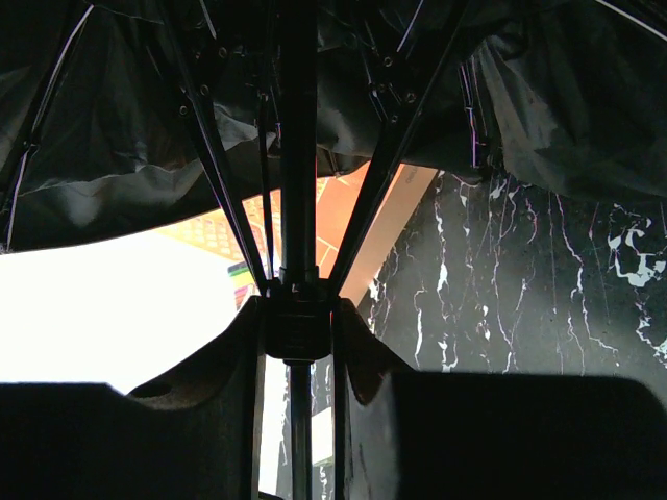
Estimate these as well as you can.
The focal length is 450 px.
Is the distance from the camera to the spot at pixel [418, 455] greater than the distance to the spot at pixel [560, 367]? (yes/no)
no
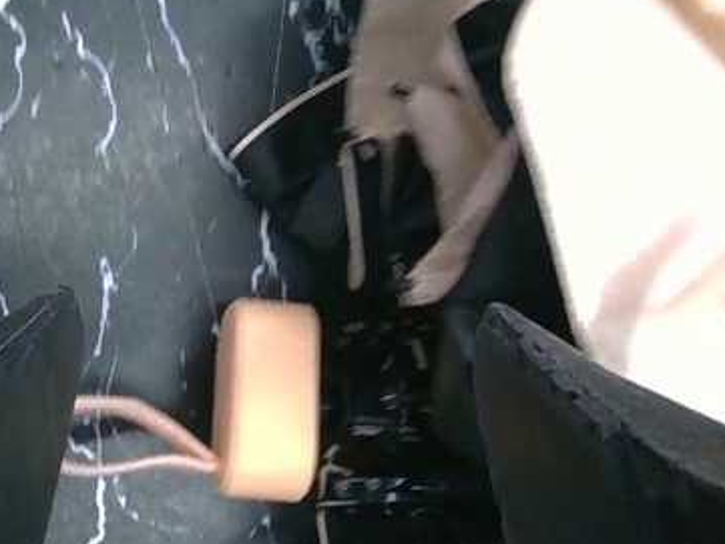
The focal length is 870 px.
Is the distance from the camera to the spot at pixel [659, 117] greater than the distance to the spot at pixel [45, 241]? (yes/no)
no
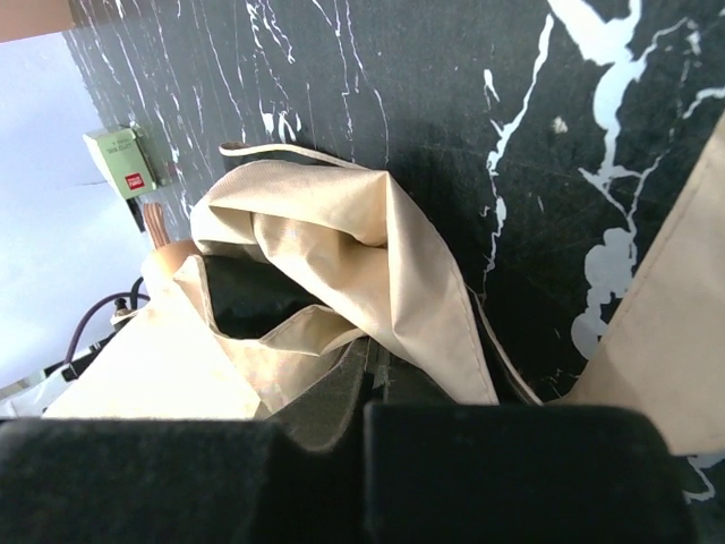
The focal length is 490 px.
Is the distance from the camera to the spot at pixel [283, 134] greater than the distance to the spot at pixel [628, 195]? (yes/no)
yes
